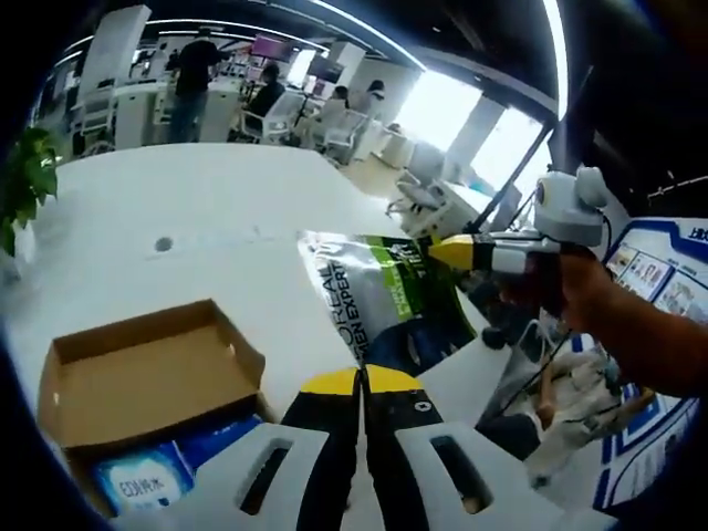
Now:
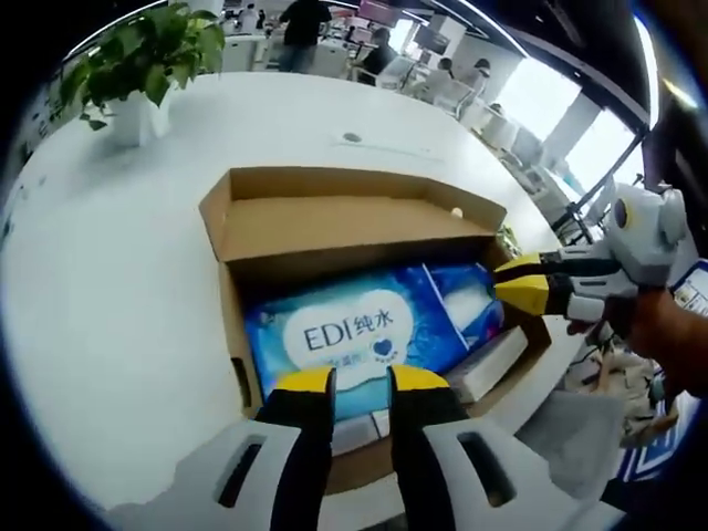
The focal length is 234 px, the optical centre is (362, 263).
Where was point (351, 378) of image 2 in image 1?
out of view
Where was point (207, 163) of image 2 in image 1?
[54, 309]
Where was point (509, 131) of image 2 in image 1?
[408, 149]
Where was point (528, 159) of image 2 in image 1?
[429, 174]
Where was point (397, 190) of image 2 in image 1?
[178, 325]
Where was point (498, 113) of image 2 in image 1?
[397, 132]
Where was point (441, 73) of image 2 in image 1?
[336, 103]
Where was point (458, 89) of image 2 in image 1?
[351, 117]
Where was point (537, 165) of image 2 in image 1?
[438, 179]
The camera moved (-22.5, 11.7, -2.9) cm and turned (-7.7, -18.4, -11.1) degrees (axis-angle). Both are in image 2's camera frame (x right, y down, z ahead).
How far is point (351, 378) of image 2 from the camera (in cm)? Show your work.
Match in image 1: out of view, so can't triangulate
Depth by eye ≈ 16.8 cm
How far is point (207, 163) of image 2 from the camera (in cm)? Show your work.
Match in image 1: (54, 309)
Lens distortion: too large to triangulate
Depth by eye ≈ 28.7 cm
